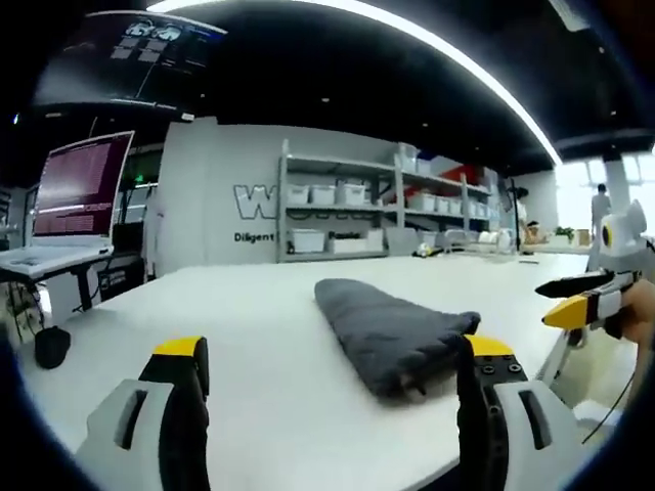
(1) Camera distance of point (x=207, y=148)? Reply in plain English.
Solution: The camera is 2.287 metres from point (x=207, y=148).
(2) What's the distance to point (x=420, y=407) from the camera position? Reply in plain English.
Solution: Approximately 0.131 metres.
(3) Is it the case that the single dark grey towel lies farther from the camera than point (x=336, y=292)?
Solution: no
(4) Point to the broad white bench.
Solution: (x=256, y=339)
